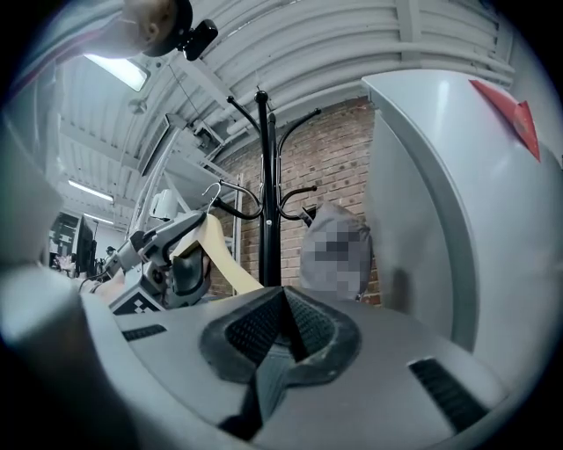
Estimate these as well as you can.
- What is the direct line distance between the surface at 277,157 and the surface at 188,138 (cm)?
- 150.2 centimeters
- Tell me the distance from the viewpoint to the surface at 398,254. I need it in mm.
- 258 millimeters
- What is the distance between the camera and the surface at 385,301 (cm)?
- 39.2 centimeters
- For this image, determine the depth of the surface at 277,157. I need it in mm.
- 360 millimeters
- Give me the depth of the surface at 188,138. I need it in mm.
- 1148 millimeters
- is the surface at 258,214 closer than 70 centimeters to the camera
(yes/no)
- Yes
